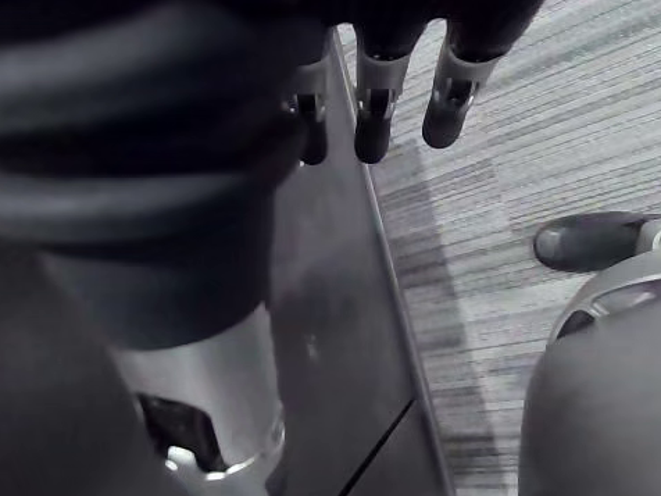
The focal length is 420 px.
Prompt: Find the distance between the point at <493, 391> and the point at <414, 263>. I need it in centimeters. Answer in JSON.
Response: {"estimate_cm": 20.5}

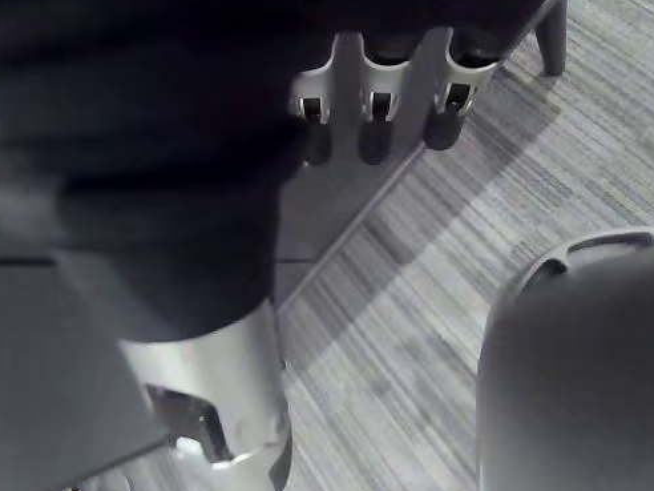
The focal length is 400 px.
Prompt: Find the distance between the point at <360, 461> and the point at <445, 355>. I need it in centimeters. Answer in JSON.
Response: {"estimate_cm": 24.1}

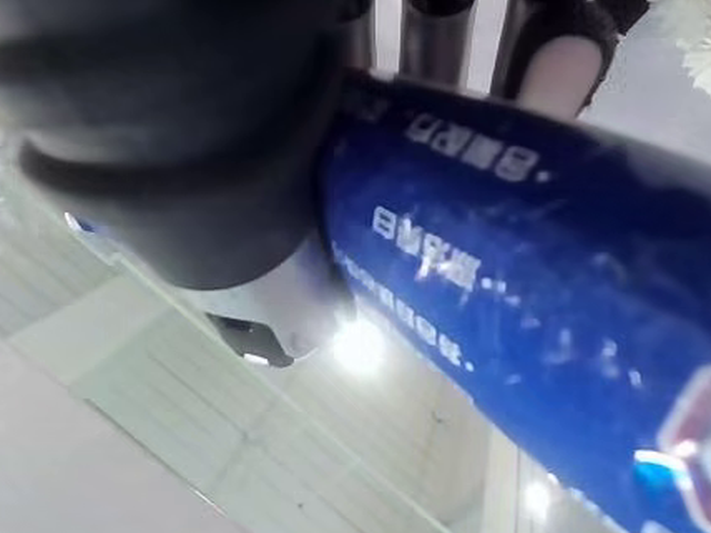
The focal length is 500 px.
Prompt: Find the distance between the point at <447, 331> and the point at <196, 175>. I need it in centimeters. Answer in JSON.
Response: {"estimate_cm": 3.8}

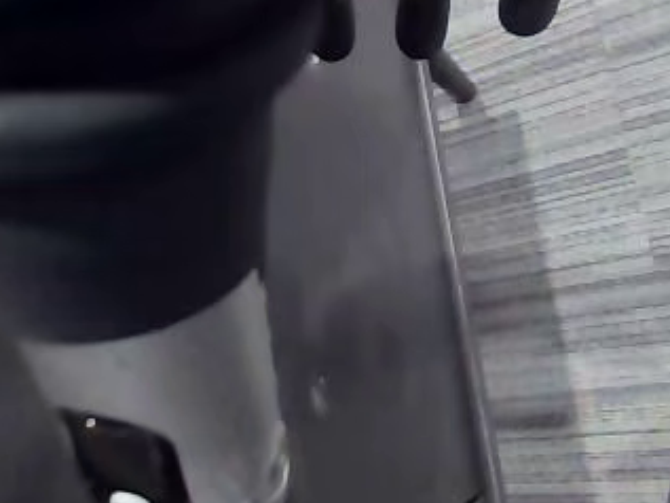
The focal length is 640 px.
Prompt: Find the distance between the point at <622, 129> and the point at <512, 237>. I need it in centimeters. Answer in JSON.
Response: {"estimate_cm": 14.3}

